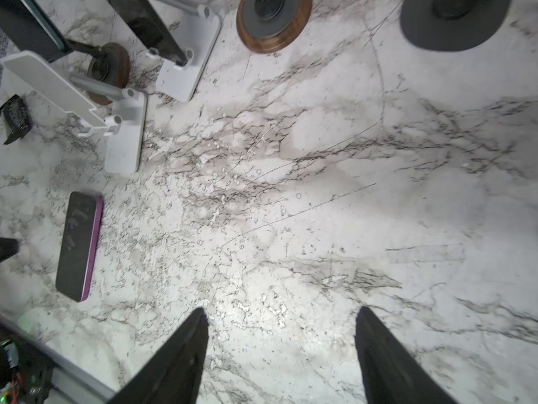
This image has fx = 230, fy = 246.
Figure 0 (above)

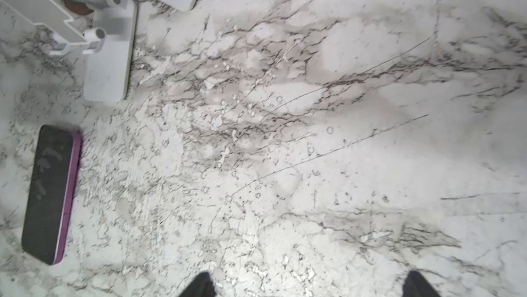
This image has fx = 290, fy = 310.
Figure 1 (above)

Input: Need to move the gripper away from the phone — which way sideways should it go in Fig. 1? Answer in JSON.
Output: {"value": "right"}
